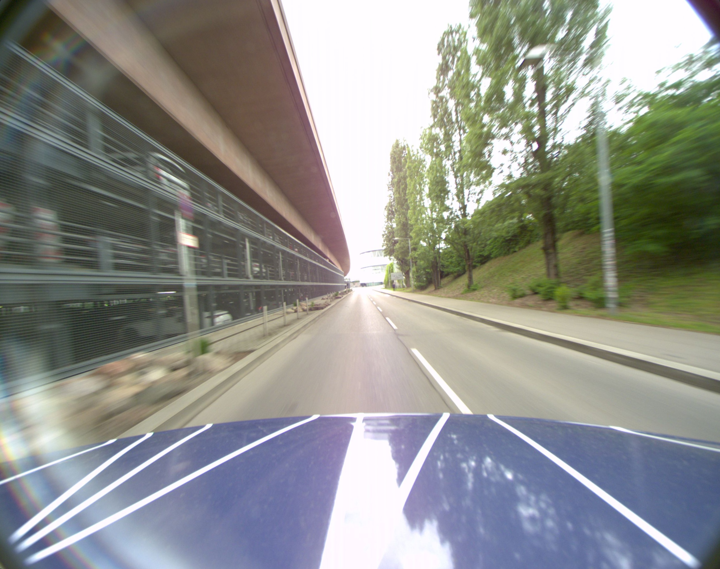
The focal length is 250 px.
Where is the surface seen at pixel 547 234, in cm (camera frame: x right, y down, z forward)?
(943, -270, 1284)

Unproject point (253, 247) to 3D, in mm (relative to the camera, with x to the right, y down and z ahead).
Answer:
(-5762, -2140, 13452)

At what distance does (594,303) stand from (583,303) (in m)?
0.62

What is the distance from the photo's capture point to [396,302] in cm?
2157

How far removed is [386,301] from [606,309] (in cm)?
1646

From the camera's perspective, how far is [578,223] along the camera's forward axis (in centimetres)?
1944

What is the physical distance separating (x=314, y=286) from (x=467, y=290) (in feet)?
53.2

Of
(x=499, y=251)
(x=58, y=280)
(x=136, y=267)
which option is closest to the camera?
(x=58, y=280)

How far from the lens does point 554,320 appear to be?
8.55 m

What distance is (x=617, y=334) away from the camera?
6.23 metres

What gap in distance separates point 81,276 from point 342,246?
50.7 m

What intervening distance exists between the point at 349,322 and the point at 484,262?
945 inches

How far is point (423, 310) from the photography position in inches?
602

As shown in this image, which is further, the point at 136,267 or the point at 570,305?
the point at 570,305

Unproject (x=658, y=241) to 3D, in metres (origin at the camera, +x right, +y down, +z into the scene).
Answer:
(10.90, -1.70, 9.28)

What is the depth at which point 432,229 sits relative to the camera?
22923 millimetres

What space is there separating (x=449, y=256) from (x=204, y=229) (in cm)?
3329

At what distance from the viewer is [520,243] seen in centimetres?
2416

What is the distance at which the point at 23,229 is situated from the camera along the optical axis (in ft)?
15.2

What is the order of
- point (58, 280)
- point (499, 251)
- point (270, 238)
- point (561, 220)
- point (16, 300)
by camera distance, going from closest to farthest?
point (16, 300), point (58, 280), point (561, 220), point (270, 238), point (499, 251)

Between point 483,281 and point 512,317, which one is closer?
point 512,317

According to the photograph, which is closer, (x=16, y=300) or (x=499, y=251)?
(x=16, y=300)

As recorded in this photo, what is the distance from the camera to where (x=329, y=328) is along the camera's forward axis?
33.5ft
